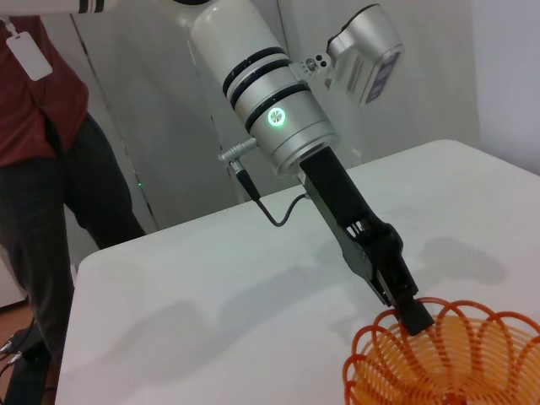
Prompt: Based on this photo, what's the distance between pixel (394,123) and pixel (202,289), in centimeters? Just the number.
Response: 66.9

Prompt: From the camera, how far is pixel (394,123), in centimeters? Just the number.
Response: 107.0

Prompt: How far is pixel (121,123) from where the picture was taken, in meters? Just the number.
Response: 1.639

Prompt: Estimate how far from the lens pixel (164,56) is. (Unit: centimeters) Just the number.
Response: 156.7

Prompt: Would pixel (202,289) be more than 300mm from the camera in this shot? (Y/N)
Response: Y

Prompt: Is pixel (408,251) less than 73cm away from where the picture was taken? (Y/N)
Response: Y

